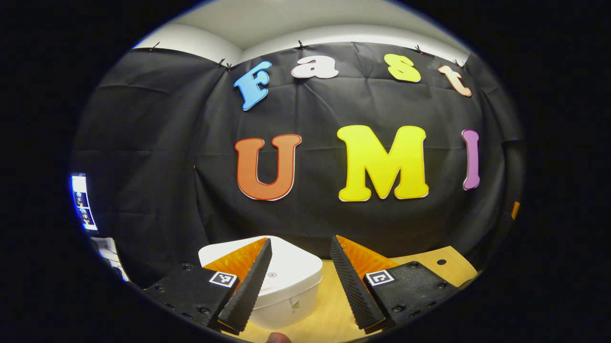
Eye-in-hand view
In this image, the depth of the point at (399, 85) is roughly 46.2 cm.
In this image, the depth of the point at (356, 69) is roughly 51.2 cm.
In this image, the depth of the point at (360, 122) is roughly 51.1 cm.
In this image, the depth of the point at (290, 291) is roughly 16.6 cm.
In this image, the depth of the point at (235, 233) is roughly 67.7 cm.
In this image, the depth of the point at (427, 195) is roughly 42.4 cm.
